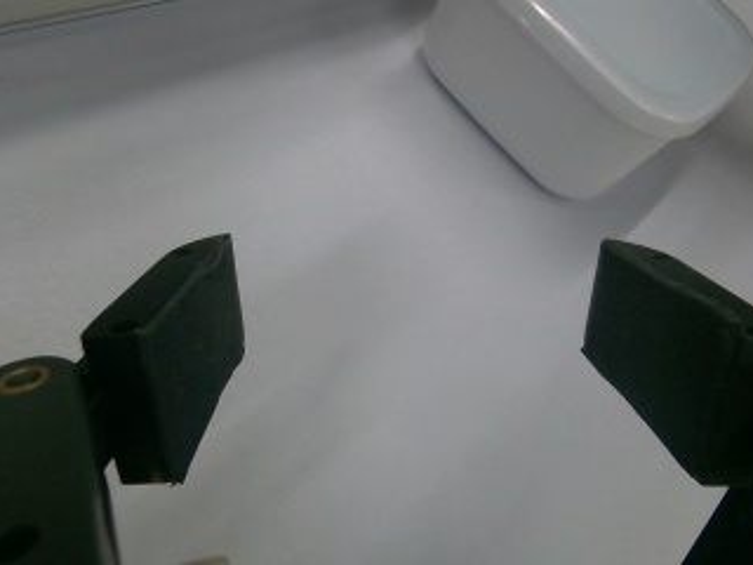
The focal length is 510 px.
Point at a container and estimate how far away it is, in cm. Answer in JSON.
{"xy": [598, 81], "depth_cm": 18.0}
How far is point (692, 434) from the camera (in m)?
0.08
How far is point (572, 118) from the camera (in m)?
0.20
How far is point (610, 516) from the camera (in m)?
0.18
